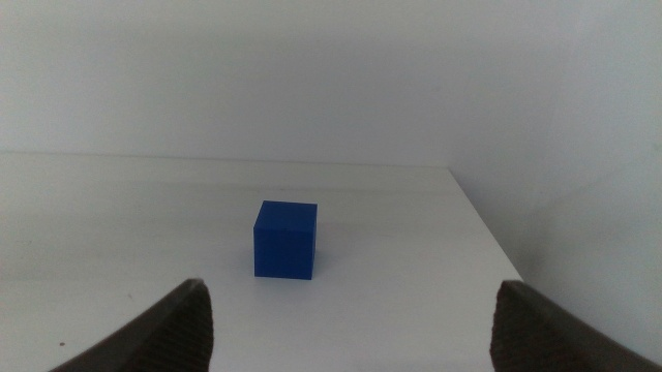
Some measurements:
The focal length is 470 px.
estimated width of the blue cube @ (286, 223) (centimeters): 5
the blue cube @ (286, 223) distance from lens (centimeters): 40
